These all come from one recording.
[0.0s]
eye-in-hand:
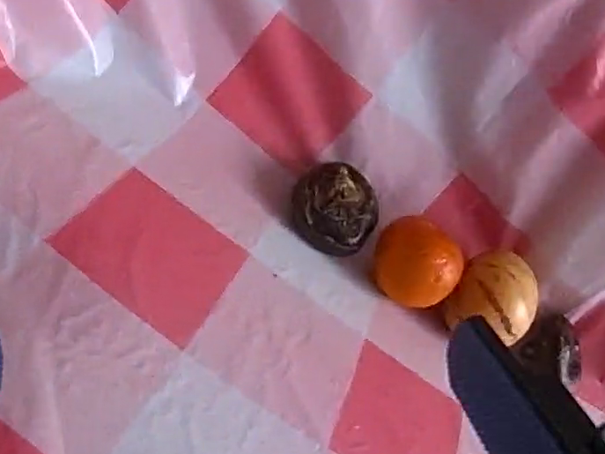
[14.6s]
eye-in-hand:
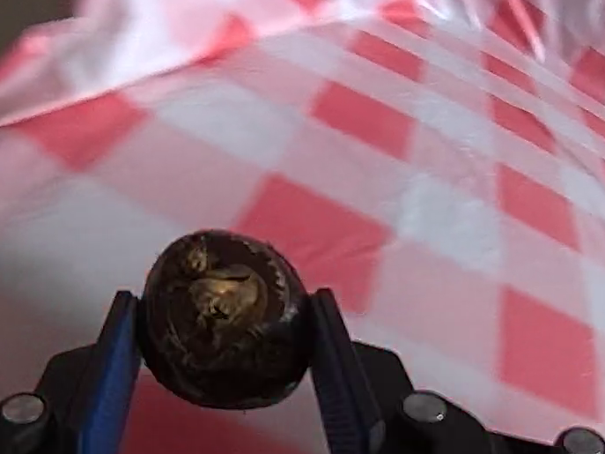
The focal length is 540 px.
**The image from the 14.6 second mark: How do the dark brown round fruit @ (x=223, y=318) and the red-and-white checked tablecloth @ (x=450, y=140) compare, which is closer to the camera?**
Closer: the dark brown round fruit

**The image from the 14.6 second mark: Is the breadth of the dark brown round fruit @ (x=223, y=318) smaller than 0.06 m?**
yes

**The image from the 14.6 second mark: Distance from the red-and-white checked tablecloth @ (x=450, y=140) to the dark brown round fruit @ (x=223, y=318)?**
Best guess: 0.24 m.

